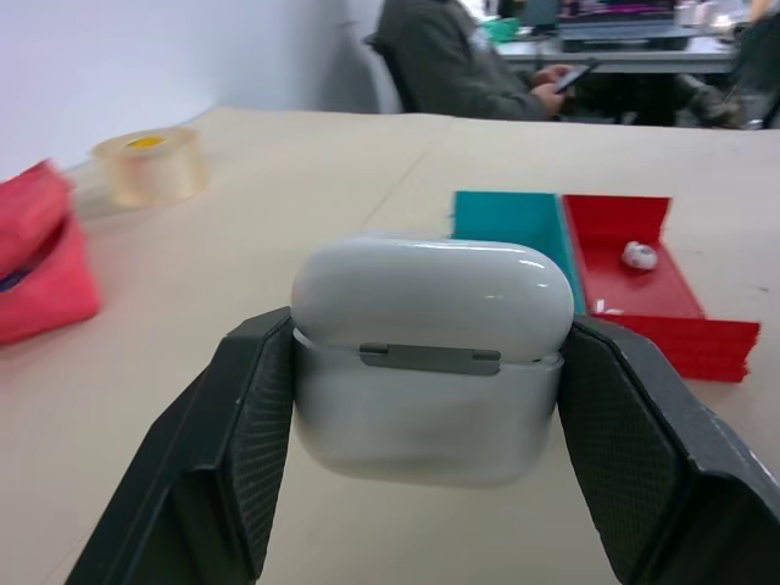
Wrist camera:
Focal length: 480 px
<question>Answer farther or closer: relative to the camera, which way must the red tray at (634, 273) move to reach the white case at (428, 354)?</question>
<answer>closer</answer>
<question>Reply with right or left: which side of the white case at (428, 354) is the red tray at (634, 273) on in the image?</question>
<answer>right</answer>
<question>Does the width of the white case at (428, 354) exceed 8.7 cm?</question>
<answer>no</answer>
